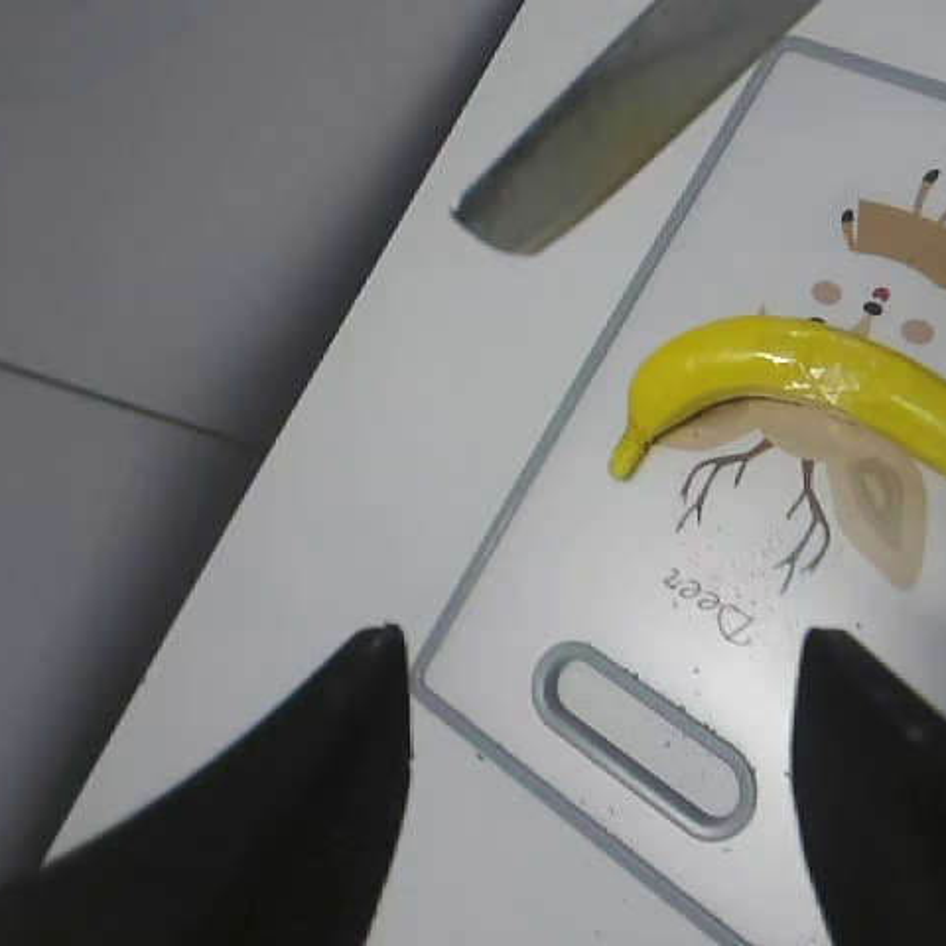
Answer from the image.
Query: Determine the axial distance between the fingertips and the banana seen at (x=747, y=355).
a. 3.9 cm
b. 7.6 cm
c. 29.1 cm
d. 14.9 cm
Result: c. 29.1 cm
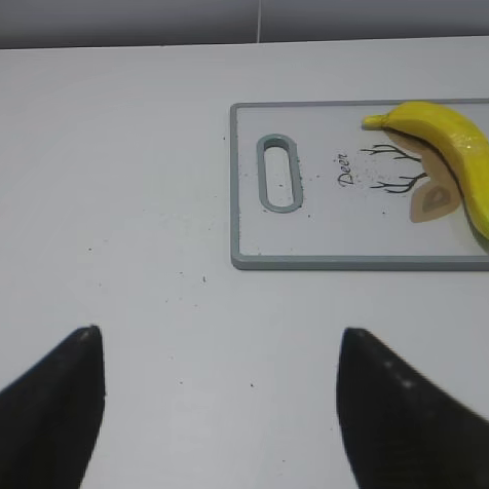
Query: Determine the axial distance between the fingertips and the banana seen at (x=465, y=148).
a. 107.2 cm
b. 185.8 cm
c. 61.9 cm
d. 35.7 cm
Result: d. 35.7 cm
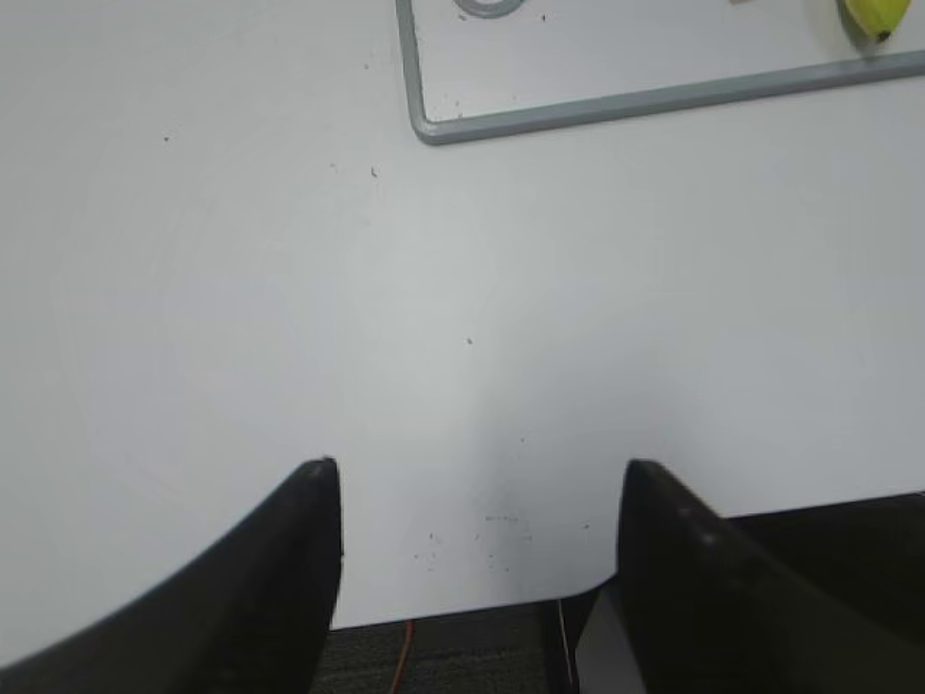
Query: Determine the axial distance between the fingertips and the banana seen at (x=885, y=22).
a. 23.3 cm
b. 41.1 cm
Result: a. 23.3 cm
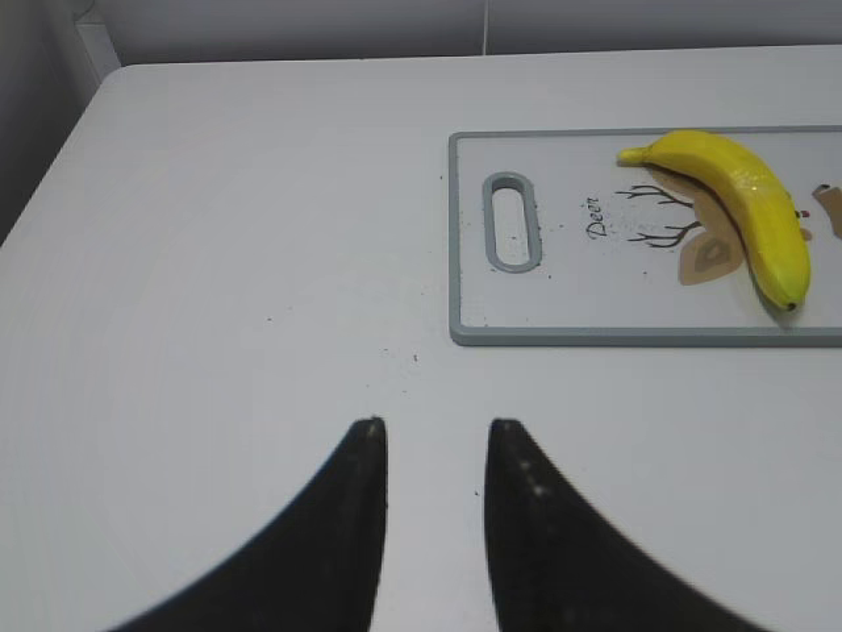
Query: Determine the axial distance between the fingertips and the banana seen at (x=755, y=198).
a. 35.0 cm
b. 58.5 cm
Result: a. 35.0 cm
